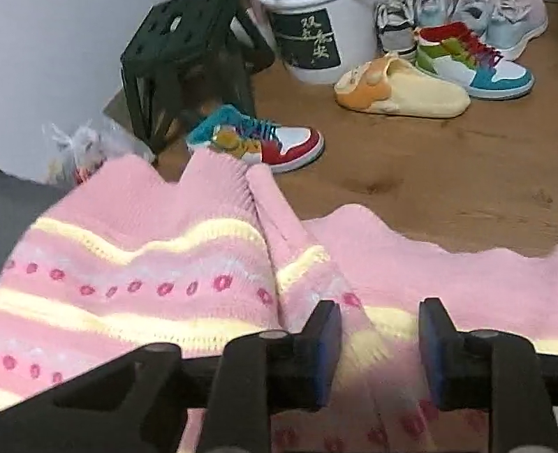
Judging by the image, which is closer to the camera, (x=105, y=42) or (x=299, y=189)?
(x=299, y=189)

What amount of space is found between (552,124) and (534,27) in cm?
29.7

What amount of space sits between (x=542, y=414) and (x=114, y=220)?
0.226 metres

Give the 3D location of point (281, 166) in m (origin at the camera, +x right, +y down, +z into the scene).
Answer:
(0.004, -0.106, 0.925)

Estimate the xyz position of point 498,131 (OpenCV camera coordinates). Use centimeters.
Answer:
(39.7, -17.3, 87.9)

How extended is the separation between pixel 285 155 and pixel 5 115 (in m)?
0.574

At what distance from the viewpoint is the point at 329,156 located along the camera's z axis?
95.4 centimetres

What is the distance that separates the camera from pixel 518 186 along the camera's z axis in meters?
0.797

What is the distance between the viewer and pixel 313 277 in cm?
17.7

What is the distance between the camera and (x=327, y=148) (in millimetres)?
969

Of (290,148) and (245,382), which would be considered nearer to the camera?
(245,382)

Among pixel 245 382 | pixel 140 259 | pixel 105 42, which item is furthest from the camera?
pixel 105 42

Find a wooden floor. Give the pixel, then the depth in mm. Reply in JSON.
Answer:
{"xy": [441, 160], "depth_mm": 875}

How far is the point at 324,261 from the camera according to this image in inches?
7.12

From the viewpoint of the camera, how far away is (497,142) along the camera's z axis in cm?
86.4

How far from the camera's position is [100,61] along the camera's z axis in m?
1.114

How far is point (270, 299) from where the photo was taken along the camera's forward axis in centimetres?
18.1

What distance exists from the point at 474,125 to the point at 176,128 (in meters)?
0.612
